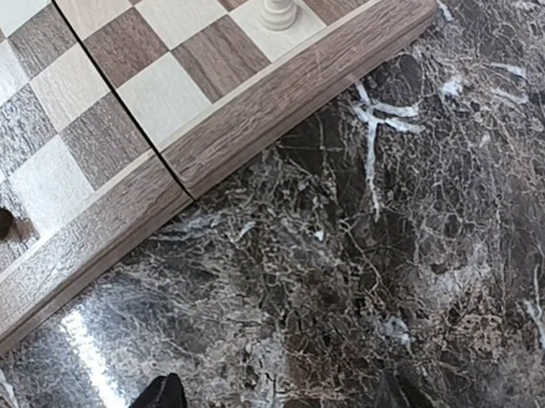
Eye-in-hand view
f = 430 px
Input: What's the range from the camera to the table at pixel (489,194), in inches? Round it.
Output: ~7 in
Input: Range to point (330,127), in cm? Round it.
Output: ~19 cm
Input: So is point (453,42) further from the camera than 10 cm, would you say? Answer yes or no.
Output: yes
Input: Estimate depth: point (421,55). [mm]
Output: ~196 mm
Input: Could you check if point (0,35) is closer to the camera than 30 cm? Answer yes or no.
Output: yes
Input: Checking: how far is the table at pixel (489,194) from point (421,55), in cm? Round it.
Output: ~8 cm
